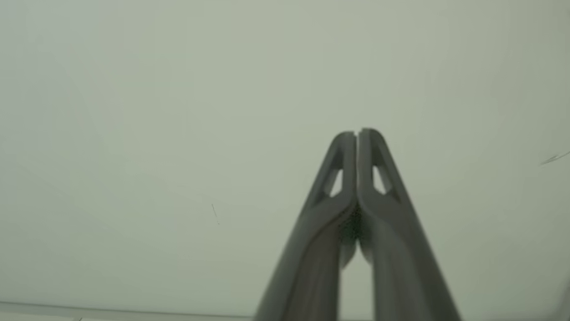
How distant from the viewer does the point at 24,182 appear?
0.96 m

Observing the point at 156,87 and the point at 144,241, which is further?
the point at 144,241

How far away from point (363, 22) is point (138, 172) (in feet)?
1.82

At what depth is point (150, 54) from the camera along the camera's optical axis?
77.1 centimetres

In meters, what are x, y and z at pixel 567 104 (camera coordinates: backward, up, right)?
(-0.702, 0.105, 0.520)

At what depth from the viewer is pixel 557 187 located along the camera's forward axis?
794 mm

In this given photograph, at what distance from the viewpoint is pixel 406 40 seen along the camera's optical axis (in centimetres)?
69.3

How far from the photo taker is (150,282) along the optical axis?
3.568ft

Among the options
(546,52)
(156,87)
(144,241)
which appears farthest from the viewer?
(144,241)

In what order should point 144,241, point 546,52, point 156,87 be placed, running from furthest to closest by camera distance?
point 144,241, point 156,87, point 546,52

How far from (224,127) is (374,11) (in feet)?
1.17

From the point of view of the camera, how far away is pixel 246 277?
3.387 feet

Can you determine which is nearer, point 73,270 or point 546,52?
point 546,52

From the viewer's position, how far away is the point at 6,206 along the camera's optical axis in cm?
100.8

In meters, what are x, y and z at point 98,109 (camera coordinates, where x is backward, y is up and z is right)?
(-0.847, 0.097, -0.354)

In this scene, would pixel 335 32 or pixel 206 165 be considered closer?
pixel 335 32

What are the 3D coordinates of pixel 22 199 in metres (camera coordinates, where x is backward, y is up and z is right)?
(-0.992, -0.086, -0.576)

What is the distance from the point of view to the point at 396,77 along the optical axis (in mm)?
732

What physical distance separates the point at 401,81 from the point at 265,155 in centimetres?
30.8

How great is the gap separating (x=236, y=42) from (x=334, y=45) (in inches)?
6.75

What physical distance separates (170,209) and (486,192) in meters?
0.68

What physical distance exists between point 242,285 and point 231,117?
1.498 feet

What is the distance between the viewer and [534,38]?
655 millimetres
